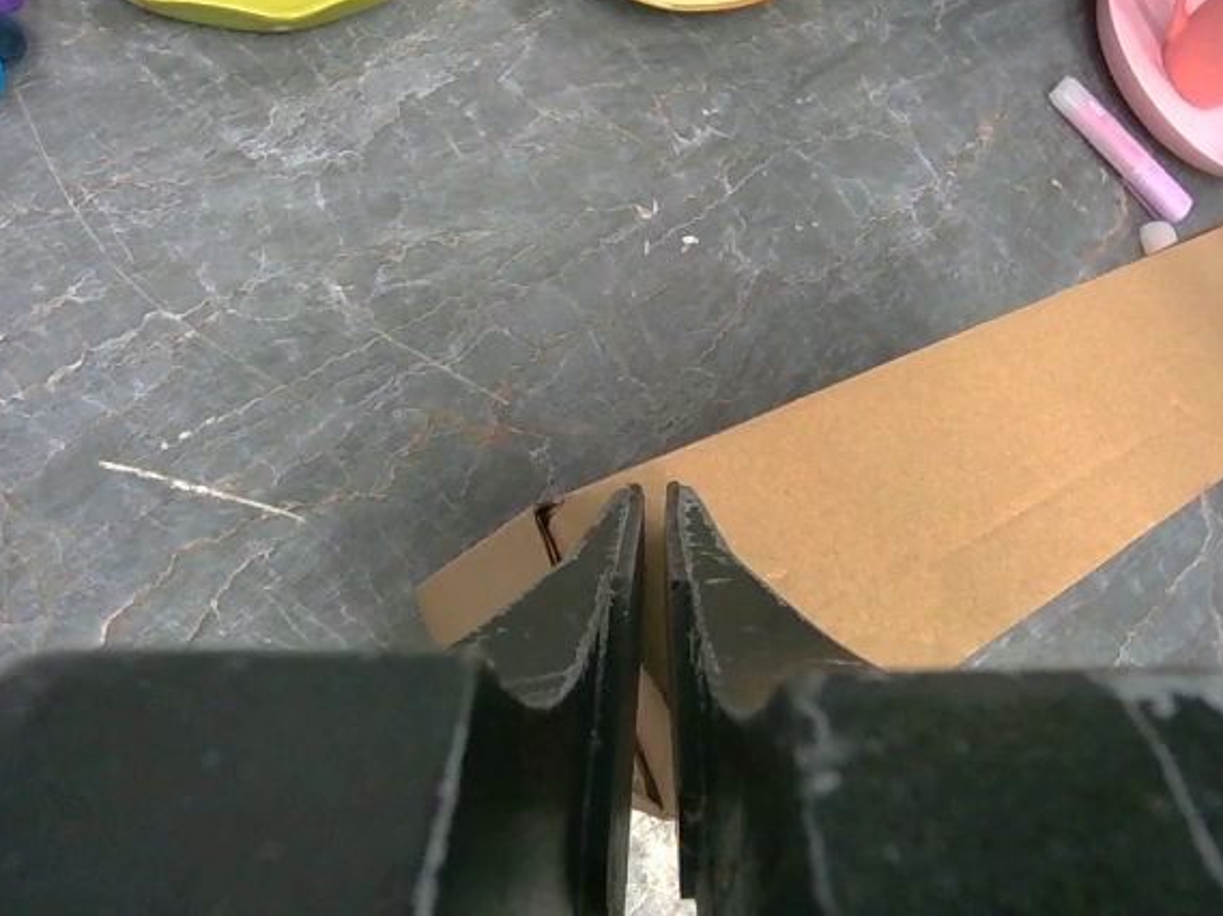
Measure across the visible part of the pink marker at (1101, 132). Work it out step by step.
True size: about 11.4 cm
Edge pixels: (1058, 87), (1182, 215)
Apparent size = sqrt((1182 - 1058)^2 + (215 - 87)^2) = 178 px
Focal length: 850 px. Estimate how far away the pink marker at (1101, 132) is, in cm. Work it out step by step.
Depth = focal length * true size / apparent size = 850 * 11.4 / 178 = 54.4 cm
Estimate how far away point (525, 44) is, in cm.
39.5
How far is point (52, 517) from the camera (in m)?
0.273
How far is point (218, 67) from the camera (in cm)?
33.5
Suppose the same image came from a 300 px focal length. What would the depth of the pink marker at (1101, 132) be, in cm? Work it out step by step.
Depth = focal length * true size / apparent size = 300 * 11.4 / 178 = 19.2 cm
